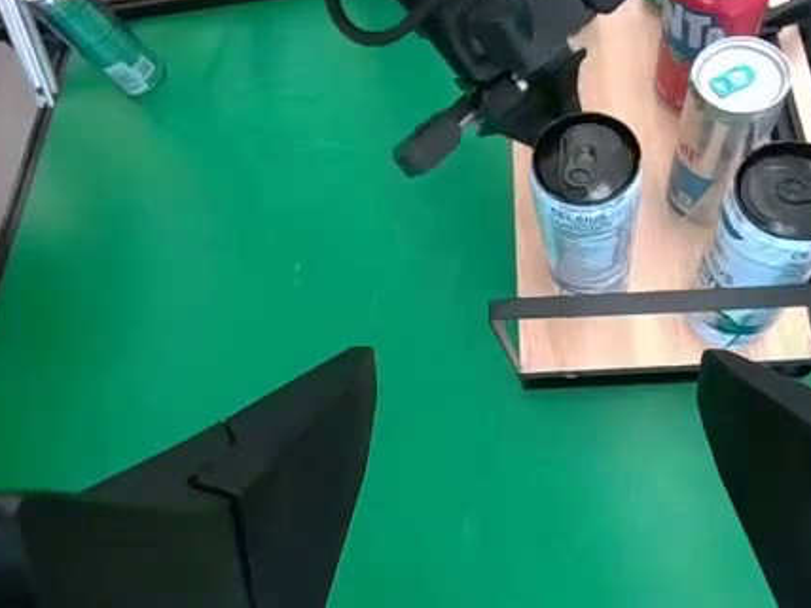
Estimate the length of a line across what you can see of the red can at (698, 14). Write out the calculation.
True size ≈ 6.2 cm
Endpoints: (664, 9), (759, 25)
Size in pixels = √((759 - 664)² + (25 - 9)²) = 96 px
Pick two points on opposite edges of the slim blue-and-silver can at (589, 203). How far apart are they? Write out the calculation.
True size ≈ 5.4 cm
Endpoints: (535, 203), (639, 203)
Size in pixels = 639 - 535 = 104 px
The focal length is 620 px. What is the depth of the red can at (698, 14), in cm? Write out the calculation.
Depth = focal length × true size / size in pixels = 620 × 6.2 / 96 = 40.0 cm
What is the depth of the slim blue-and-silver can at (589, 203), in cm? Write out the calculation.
Depth = focal length × true size / size in pixels = 620 × 5.4 / 104 = 32.2 cm
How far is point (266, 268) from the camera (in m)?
0.546
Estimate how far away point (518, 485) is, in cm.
44.0
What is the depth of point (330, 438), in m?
0.084
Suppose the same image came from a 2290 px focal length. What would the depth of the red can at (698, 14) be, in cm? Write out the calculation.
Depth = focal length × true size / size in pixels = 2290 × 6.2 / 96 = 147.9 cm
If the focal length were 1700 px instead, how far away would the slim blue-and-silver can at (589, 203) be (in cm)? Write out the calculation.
Depth = focal length × true size / size in pixels = 1700 × 5.4 / 104 = 88.3 cm
